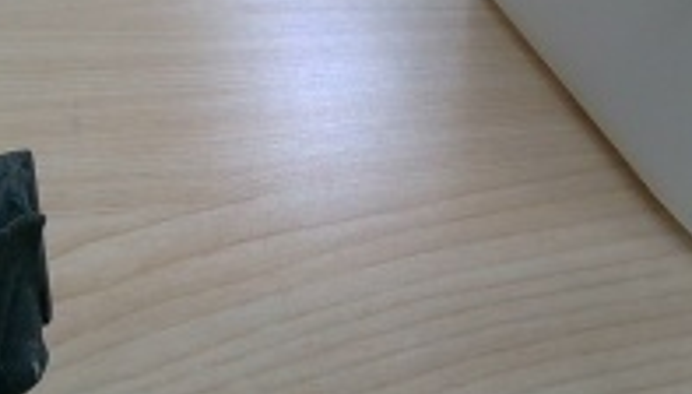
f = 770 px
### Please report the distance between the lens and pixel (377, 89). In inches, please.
9

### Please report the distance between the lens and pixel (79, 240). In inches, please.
7

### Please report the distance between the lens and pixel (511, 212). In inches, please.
8

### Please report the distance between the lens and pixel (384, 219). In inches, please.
8

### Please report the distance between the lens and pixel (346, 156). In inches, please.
8

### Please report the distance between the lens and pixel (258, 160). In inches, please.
8

